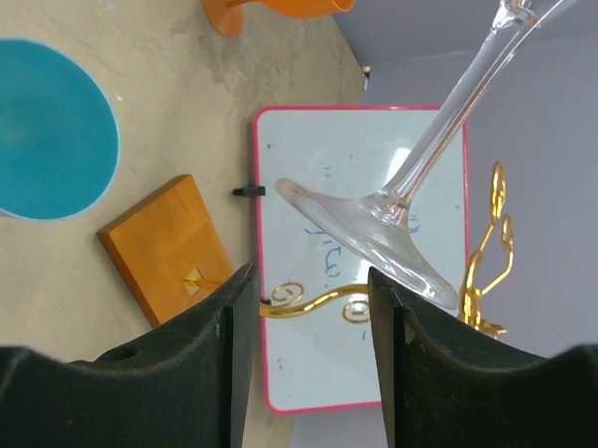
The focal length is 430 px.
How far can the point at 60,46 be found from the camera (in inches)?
14.96

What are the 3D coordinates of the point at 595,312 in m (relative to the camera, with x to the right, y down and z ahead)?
(0.438, 0.131, 0.610)

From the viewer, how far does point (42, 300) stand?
1.218 ft

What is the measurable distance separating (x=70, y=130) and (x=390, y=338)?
8.92 inches

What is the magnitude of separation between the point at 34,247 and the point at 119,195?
92 millimetres

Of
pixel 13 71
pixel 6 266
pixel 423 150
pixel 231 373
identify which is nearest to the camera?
pixel 231 373

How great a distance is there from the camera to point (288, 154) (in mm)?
577

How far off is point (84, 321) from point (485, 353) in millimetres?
408

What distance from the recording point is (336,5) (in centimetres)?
45.6

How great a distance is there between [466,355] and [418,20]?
86.9 centimetres

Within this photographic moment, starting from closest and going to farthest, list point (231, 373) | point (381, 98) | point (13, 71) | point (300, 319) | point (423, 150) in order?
point (231, 373) < point (423, 150) < point (13, 71) < point (300, 319) < point (381, 98)

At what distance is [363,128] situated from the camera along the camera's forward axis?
1.923 feet

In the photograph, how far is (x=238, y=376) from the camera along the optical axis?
0.113 metres

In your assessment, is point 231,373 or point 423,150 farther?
point 423,150

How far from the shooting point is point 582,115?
70.8cm

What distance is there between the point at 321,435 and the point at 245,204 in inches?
16.06

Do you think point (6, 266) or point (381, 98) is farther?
point (381, 98)

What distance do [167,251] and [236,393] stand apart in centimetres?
36.9

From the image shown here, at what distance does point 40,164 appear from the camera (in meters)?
0.266

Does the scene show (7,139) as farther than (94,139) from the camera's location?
Yes

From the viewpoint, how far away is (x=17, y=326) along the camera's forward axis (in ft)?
1.167

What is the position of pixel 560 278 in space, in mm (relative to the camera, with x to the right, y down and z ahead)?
(406, 84, 645)

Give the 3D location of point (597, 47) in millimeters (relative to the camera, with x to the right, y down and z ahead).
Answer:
(529, -314, 734)
